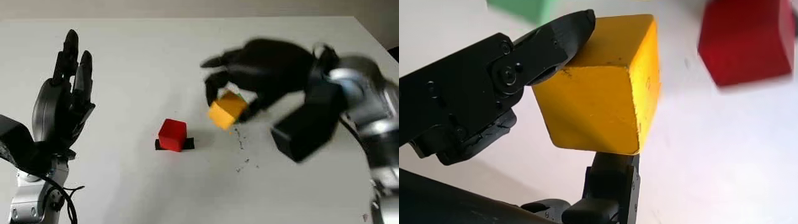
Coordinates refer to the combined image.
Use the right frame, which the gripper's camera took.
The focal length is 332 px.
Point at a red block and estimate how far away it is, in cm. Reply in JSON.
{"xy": [749, 30], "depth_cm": 19.5}
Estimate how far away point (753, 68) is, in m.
0.214
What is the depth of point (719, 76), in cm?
22.9
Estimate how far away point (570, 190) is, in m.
0.644
